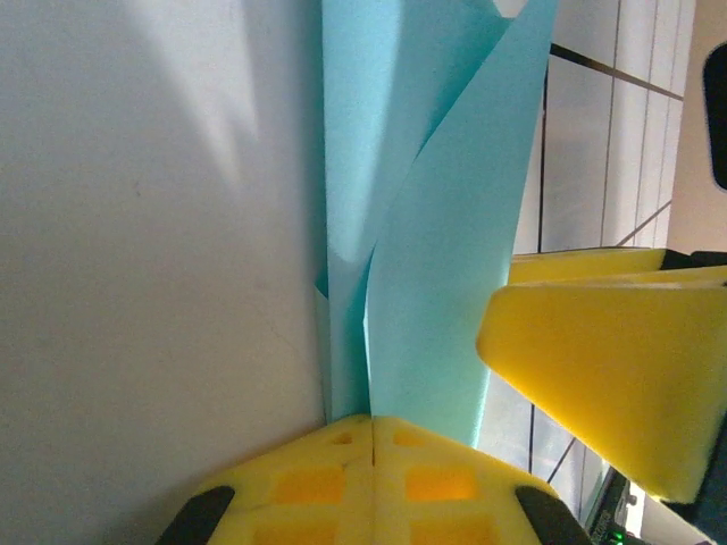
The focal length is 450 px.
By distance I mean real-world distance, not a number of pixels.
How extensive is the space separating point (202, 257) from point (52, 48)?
0.099 ft

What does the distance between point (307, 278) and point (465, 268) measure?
36 millimetres

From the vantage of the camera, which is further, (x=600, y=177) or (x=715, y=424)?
(x=600, y=177)

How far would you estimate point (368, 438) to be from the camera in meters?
0.079

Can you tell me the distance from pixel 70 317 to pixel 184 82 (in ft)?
0.112

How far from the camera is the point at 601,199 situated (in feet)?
0.790

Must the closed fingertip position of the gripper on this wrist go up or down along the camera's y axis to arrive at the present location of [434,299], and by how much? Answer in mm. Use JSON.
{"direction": "up", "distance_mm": 29}

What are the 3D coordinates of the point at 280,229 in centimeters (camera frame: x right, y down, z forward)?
(-1.4, -0.8, 7.7)

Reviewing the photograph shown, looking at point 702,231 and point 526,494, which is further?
point 702,231

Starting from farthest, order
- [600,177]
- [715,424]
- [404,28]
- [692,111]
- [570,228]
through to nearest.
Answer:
[692,111] → [600,177] → [570,228] → [404,28] → [715,424]

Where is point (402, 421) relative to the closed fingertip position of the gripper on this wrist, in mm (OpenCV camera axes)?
(7, -6, -7)

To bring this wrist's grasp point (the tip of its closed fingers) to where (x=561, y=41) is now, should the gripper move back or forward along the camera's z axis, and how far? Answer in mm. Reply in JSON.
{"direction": "forward", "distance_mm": 73}

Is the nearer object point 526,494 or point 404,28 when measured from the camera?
point 526,494

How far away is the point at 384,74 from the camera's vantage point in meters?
0.082

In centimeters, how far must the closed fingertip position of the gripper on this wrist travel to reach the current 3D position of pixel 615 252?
8.6

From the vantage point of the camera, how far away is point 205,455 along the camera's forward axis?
71 millimetres

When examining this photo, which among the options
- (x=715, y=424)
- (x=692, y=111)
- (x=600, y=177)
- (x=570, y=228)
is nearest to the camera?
(x=715, y=424)

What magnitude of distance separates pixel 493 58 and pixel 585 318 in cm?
6.0

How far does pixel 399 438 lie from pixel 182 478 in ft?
0.120

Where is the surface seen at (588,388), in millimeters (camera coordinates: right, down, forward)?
(37, 18, 72)

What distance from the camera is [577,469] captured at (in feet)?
0.913

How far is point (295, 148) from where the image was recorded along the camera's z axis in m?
0.077

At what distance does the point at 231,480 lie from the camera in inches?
2.61

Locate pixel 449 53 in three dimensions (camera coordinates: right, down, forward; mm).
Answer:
(19, -47, 95)

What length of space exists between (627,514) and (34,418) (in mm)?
513

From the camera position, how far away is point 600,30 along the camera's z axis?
203mm

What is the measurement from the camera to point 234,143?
0.068 metres
